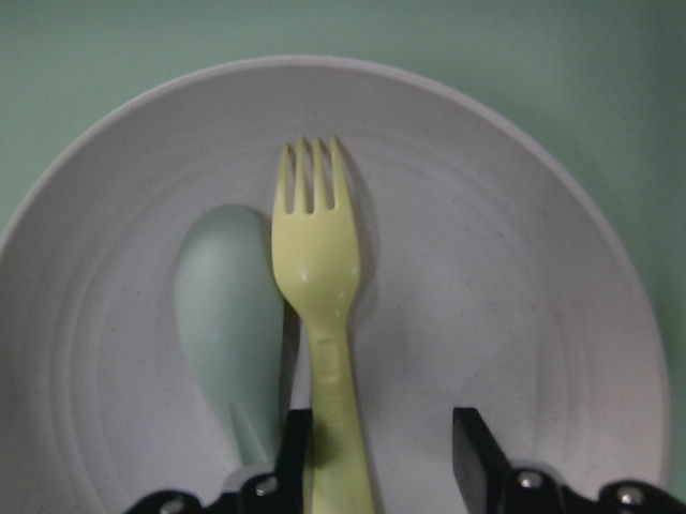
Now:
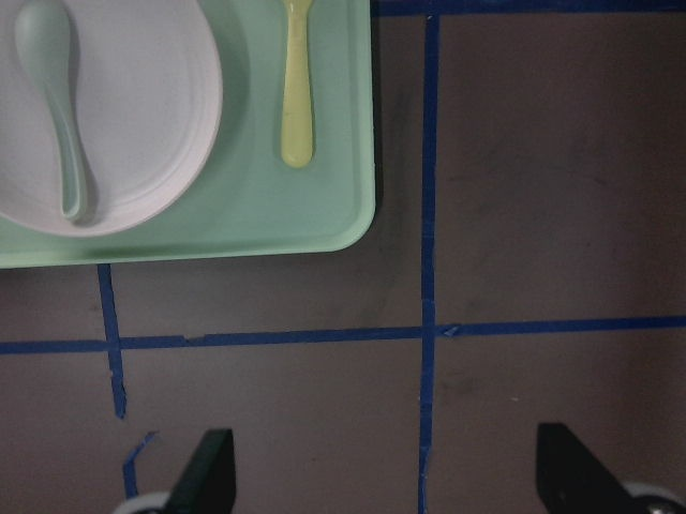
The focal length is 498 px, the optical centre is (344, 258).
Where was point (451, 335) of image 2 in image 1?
out of view
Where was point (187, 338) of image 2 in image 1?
out of view
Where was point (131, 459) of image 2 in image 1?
out of view
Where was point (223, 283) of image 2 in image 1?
out of view
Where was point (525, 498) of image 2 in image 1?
out of view
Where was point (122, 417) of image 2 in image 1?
out of view
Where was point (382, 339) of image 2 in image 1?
out of view
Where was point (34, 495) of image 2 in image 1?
out of view
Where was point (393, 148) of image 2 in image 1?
out of view
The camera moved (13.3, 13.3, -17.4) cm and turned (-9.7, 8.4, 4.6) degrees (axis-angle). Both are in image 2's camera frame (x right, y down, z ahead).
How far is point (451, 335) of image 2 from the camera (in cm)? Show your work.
Same point in image 1: out of view, so can't triangulate
Estimated depth ~ 39.0 cm
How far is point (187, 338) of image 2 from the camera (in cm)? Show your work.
Same point in image 1: out of view, so can't triangulate
Estimated depth ~ 38.1 cm
